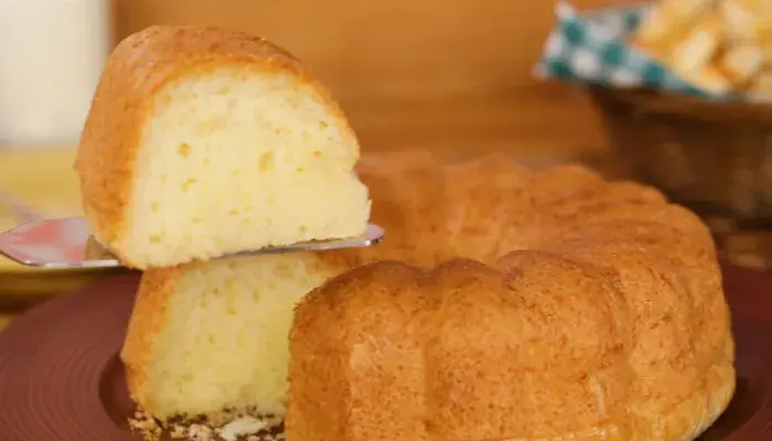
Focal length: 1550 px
What distance separates the bundt cake at x=458, y=316 from the camera? Answer in cm. A rough figure will do. Write numbers in words.

Fifty-eight centimetres

Say the depth of the surface at x=278, y=197. Answer in cm. A rough figure will do. Write numbers in words.

Sixty-two centimetres

How far is the surface at x=313, y=115 from where the picture was taken? Answer in cm. A rough figure will do. Write numbers in words.

Sixty-two centimetres

Could you estimate how far the surface at x=522, y=332 is from the camera? Answer in cm. A rough figure will do. Write numbers in words.

Fifty-eight centimetres

If you stretched a string from the surface at x=278, y=197 straight to the bundt cake at x=458, y=316, how long would it be? Answer in cm. A rough figure will do. Write numbers in words.

Nine centimetres

